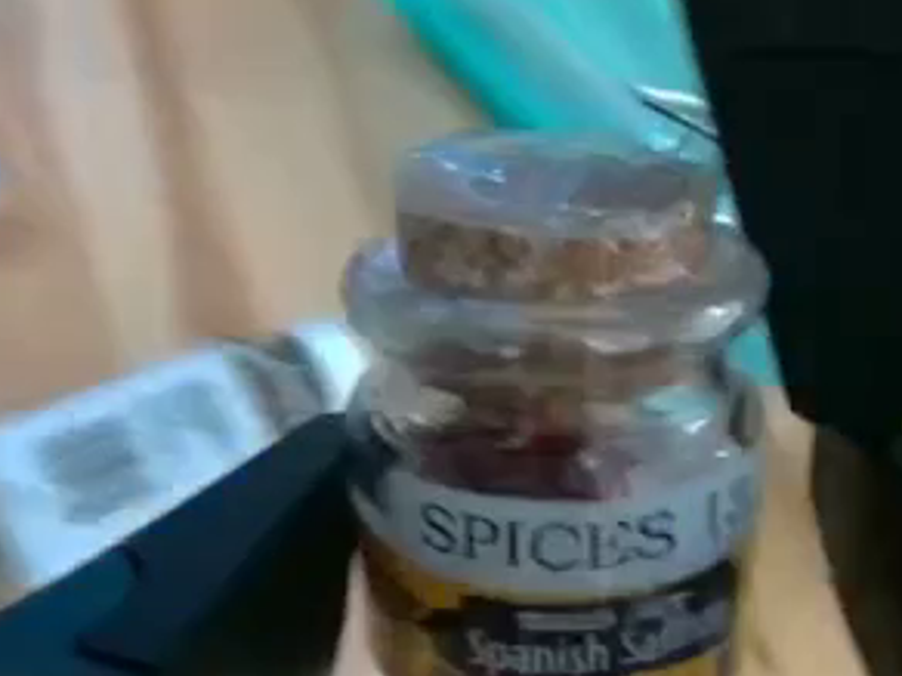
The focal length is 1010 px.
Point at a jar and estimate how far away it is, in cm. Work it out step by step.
Position in the image: (557, 294)
Edges: (358, 468), (756, 485)
Size in pixels = √((756 - 358)² + (485 - 468)²) = 398 px
Real size ≈ 3.5 cm
Distance = focal length · real size / size in pixels = 1010 · 3.5 / 398 = 8.9 cm
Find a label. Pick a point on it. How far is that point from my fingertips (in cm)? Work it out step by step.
Where the fingertips would meet: pixel (613, 465), depth ≈ 10.9 cm
Label: pixel (557, 603), depth ≈ 8.4 cm
Forward = object depth - fingertip depth = 8.4 - 10.9 = -2.5 cm
Right of the fingertips ≈ -0.7 cm
Down from the fingertips ≈ 0.7 cm
Total distance = √(forward² + right² + down²) = √((-2.5)² + (-0.7)² + 0.7²) = 2.7 cm
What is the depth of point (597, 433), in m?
0.084
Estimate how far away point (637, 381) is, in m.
0.085
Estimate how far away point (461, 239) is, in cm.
8.6
